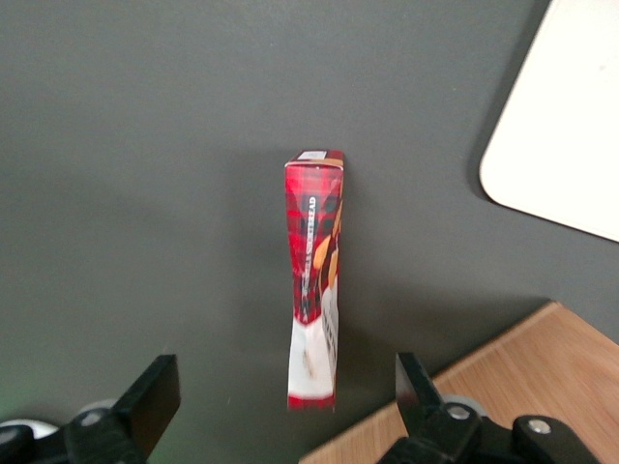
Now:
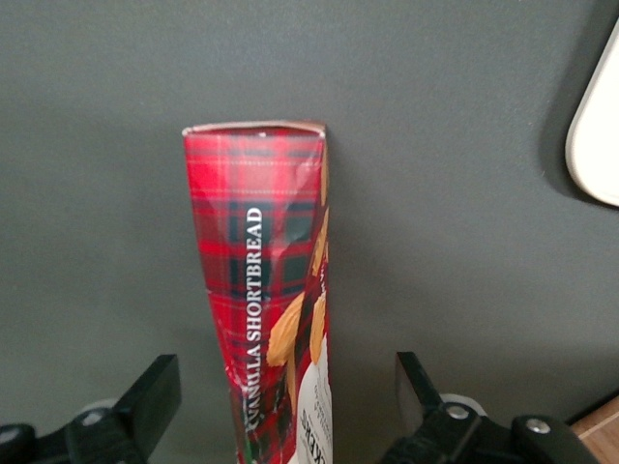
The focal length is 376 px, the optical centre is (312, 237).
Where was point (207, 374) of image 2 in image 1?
[263, 297]
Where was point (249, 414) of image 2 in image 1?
[304, 286]
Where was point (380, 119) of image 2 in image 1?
[374, 150]
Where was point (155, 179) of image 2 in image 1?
[244, 178]
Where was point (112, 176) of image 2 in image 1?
[220, 175]
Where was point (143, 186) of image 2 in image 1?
[237, 182]
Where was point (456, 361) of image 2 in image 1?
[415, 297]
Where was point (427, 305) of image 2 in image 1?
[398, 261]
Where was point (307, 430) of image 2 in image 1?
[326, 307]
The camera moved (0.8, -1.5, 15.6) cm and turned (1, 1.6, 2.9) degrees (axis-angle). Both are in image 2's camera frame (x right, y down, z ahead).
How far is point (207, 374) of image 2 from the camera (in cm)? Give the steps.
Match in image 1: (263, 297)
Lens distortion: small
Corrected for the turn = (263, 297) rotated by (-1, -1.6, -2.9) degrees = (255, 307)
Disparity in y = 307 − 374 = -67 px
Pixels from centre = 307 − 237 = 70 px
Depth = (focal length × move down − pixels from centre × move ahead) ÷ disparity = (376 × (-1.5) − 70 × 15.6) ÷ (-67) = (-564 − 1092) ÷ (-67) = -1656 ÷ (-67) = 24.7 cm
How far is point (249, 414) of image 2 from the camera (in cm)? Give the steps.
Match in image 1: (304, 286)
Lens distortion: small
Corrected for the turn = (304, 286) rotated by (-1, -1.6, -2.9) degrees = (296, 293)
Disparity in y = 293 − 414 = -121 px
Pixels from centre = 293 − 237 = 56 px
Depth = (focal length × move down − pixels from centre × move ahead) ÷ disparity = (376 × (-1.5) − 56 × 15.6) ÷ (-121) = (-564 − 873.6) ÷ (-121) = -1437.6 ÷ (-121) = 11.9 cm
